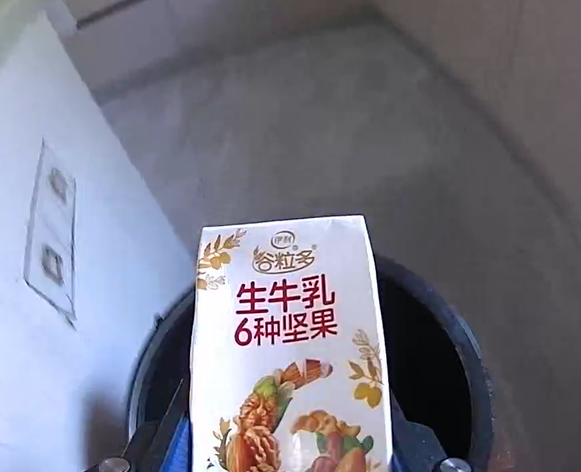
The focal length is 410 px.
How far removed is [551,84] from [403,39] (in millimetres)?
836

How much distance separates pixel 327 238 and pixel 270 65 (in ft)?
5.36

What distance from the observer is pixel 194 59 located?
170.2cm

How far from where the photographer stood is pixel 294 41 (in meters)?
1.67

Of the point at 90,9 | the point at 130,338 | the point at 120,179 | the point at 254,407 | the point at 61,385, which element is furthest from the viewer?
the point at 90,9

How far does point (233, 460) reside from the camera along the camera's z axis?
0.277 ft

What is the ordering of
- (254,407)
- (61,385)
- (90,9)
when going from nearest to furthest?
(254,407)
(61,385)
(90,9)

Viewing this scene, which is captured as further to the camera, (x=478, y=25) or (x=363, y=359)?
(x=478, y=25)

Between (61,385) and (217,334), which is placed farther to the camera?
(61,385)

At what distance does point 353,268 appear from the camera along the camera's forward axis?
0.11 meters

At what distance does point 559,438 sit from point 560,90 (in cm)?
82.5

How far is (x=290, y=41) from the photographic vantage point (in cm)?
167.8

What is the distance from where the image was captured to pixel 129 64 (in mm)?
1603

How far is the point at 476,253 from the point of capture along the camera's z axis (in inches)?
39.66

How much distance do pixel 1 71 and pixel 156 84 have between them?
1420mm

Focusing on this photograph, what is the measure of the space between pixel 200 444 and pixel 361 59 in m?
1.66

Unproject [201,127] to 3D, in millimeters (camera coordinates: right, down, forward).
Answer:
(-315, -394, 1434)

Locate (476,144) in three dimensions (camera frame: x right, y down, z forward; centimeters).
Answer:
(59.3, -30.5, 121.2)

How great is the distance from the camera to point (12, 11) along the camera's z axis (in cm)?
32.8

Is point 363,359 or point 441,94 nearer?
point 363,359

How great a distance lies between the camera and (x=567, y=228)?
0.99 m

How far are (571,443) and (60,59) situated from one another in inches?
50.33

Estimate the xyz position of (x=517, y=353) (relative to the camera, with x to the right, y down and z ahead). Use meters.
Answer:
(0.542, 0.265, 0.847)
